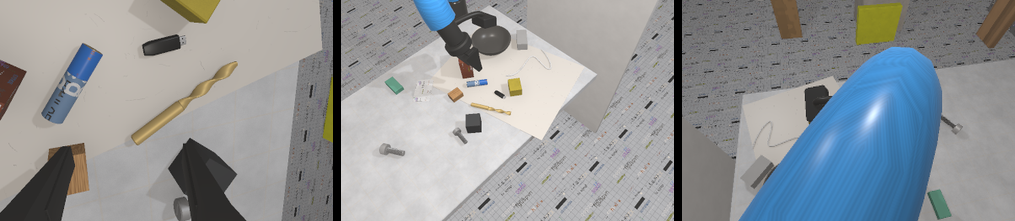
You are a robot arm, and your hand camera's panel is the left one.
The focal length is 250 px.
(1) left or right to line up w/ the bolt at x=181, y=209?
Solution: The answer is right.
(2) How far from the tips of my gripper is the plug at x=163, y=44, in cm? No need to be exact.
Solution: About 12 centimetres straight-line.
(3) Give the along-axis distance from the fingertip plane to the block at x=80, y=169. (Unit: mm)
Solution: 64 millimetres ahead.
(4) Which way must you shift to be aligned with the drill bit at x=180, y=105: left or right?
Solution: Right, judging by the image.
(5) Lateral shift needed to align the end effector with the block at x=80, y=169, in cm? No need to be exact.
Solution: Should be 5 centimetres to the left.
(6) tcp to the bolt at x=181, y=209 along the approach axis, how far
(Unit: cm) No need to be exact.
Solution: Approximately 8 centimetres.
